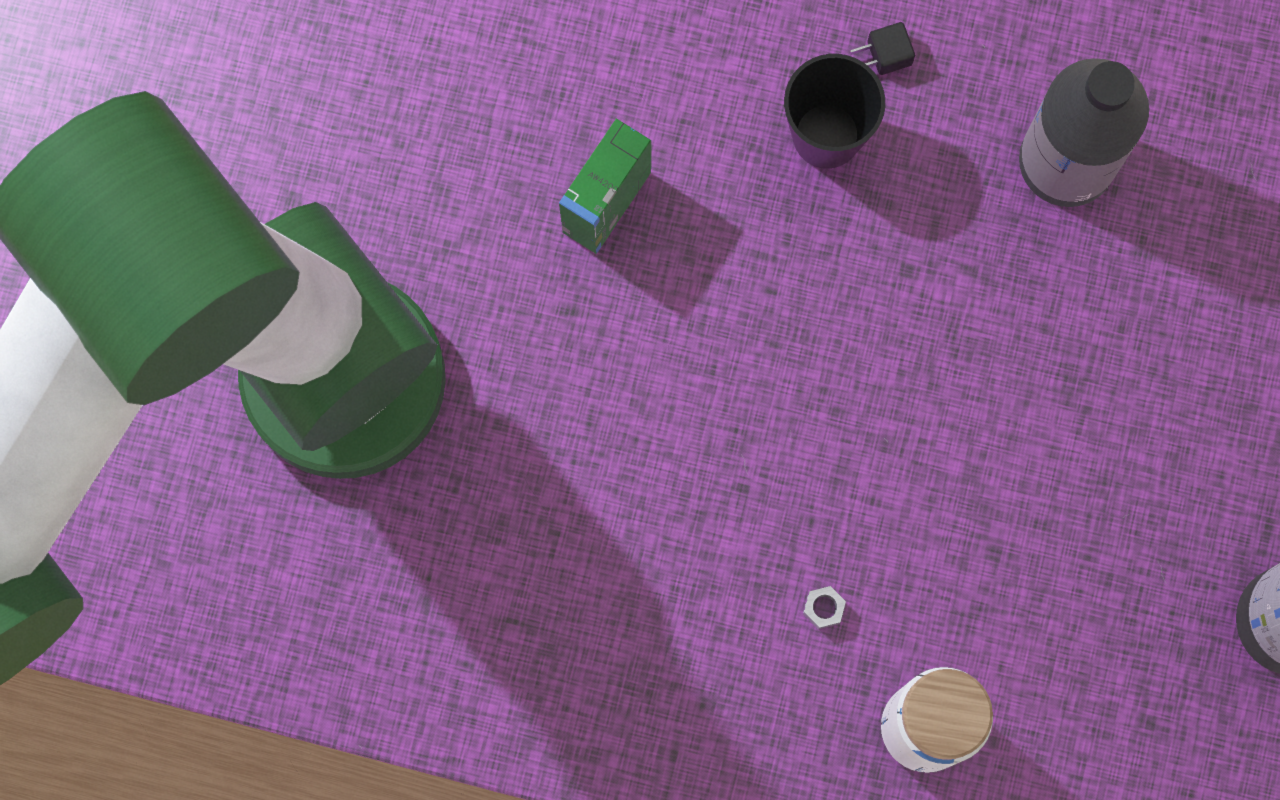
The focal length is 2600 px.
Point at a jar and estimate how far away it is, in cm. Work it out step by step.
Position in the image: (937, 720)
Edges: (915, 677), (957, 762)
Size in the image = sqrt((957 - 915)^2 + (762 - 677)^2) = 95 px
True size ≈ 5.9 cm
Depth = focal length * true size / size in the image = 2600 * 5.9 / 95 = 161.5 cm
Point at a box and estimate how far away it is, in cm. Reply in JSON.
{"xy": [606, 186], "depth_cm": 177.3}
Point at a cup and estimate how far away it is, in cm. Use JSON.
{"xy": [833, 108], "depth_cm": 186.5}
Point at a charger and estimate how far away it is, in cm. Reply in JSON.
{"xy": [889, 48], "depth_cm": 185.3}
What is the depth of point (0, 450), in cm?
135.9
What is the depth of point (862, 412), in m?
1.828
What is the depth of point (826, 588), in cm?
179.1
